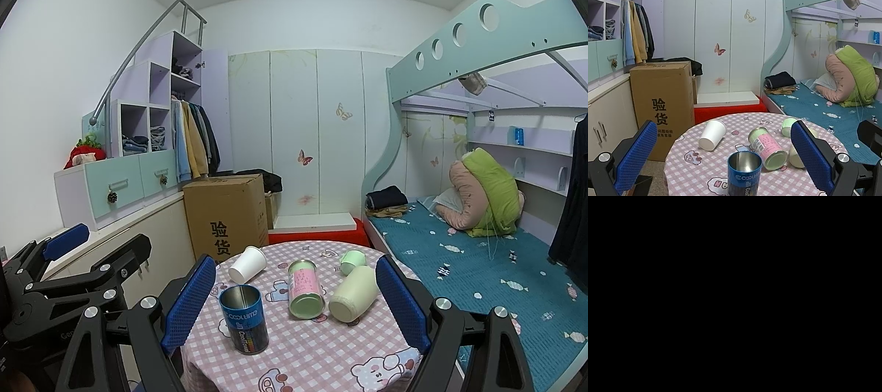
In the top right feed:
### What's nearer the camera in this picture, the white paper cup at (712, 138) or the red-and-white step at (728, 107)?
It's the white paper cup.

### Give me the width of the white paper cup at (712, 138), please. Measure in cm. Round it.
About 6 centimetres across.

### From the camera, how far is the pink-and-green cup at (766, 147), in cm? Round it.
I'd say 40 centimetres.

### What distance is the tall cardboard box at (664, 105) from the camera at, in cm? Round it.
Roughly 120 centimetres.

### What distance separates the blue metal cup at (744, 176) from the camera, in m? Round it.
That's 0.26 metres.

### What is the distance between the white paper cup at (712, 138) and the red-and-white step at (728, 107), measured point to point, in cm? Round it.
Close to 113 centimetres.

